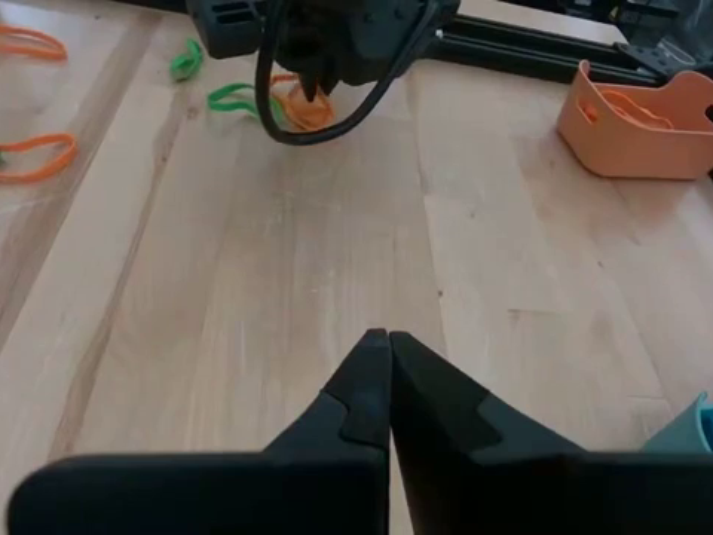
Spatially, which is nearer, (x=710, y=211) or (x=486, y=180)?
(x=486, y=180)

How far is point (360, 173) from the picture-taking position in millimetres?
368

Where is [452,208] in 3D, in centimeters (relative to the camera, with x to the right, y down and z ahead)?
(7.2, -4.4, 36.4)

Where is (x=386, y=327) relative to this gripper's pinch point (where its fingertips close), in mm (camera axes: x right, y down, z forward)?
(10, 17, 178)

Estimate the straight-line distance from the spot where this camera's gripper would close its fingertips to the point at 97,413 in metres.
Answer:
0.180

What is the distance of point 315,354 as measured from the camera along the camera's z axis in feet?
0.873

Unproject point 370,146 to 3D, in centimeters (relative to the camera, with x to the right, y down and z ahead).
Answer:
(1.1, -9.8, 39.0)

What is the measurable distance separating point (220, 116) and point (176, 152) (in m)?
0.055

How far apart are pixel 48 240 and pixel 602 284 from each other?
1.195 ft

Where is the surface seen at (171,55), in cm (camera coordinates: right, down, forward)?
(-16.0, -18.3, 41.1)

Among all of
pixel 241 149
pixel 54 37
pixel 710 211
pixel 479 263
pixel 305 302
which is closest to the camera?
pixel 305 302

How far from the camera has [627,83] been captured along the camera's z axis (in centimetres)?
53.0

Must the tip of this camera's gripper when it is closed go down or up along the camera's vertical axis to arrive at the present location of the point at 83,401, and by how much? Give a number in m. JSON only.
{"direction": "down", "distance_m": 0.045}

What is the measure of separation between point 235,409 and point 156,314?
70 millimetres

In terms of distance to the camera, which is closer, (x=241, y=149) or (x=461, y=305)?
(x=461, y=305)

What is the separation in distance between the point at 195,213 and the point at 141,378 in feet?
0.379

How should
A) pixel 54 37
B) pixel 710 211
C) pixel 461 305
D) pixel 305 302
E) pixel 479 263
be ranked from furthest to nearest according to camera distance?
pixel 710 211 → pixel 54 37 → pixel 479 263 → pixel 461 305 → pixel 305 302

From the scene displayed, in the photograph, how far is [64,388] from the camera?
0.741ft

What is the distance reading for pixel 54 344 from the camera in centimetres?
23.8

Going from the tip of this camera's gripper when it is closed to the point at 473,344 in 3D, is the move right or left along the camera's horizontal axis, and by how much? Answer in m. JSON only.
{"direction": "right", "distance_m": 0.062}

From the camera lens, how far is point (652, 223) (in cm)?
40.4

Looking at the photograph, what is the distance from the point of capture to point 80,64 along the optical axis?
0.379 meters

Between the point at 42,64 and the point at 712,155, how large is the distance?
0.562 metres

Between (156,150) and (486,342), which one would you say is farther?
(156,150)

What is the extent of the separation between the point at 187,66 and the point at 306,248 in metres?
0.210

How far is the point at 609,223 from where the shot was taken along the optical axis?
1.287 ft

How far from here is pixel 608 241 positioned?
0.379 meters
